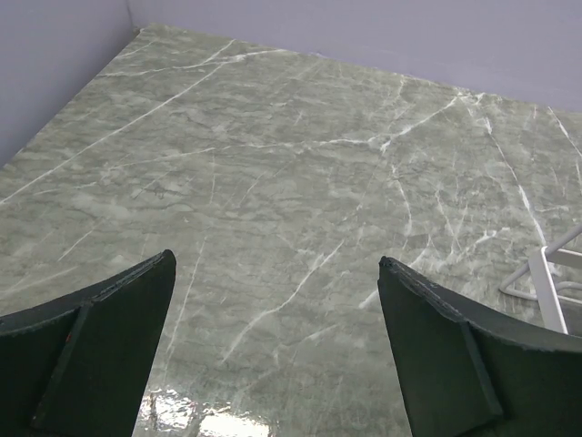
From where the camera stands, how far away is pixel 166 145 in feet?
1.096

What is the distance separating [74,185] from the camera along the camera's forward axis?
0.963ft

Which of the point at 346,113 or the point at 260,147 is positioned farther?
the point at 346,113

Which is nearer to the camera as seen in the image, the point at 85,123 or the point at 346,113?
the point at 85,123

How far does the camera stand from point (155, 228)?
0.909 feet

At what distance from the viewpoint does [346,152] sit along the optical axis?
1.167 feet

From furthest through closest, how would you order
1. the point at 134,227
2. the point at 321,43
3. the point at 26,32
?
the point at 321,43, the point at 26,32, the point at 134,227

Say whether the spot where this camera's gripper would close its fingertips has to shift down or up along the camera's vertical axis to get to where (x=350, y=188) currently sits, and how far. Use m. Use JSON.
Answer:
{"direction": "up", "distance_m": 0.047}

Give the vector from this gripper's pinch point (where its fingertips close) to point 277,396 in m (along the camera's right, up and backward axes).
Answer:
(-0.001, -0.089, -0.065)

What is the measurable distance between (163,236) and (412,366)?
216 mm

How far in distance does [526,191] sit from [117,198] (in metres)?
0.383

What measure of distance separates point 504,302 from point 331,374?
150 millimetres

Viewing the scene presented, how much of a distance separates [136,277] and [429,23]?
0.447m

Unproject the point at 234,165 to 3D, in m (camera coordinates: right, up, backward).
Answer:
(-0.051, 0.051, -0.328)

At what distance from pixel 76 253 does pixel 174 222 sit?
7.2cm

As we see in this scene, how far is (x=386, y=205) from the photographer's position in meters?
0.319

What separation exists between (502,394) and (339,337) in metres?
0.184

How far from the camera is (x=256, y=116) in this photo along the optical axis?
0.374 m

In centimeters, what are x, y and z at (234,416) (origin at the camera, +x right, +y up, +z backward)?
(-3.2, -11.4, -20.6)

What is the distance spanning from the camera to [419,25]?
0.420 meters

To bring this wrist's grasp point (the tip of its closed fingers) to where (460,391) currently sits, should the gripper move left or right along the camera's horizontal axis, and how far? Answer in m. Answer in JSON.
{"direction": "right", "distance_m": 0.044}

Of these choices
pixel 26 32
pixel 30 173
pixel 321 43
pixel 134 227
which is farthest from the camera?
pixel 321 43

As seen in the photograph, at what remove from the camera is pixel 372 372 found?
229 millimetres

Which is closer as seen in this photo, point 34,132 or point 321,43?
point 34,132

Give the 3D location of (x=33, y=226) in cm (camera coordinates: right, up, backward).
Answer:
(-19.4, -0.4, -26.6)

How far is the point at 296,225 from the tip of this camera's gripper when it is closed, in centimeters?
14.6

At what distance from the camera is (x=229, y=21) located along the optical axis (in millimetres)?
457
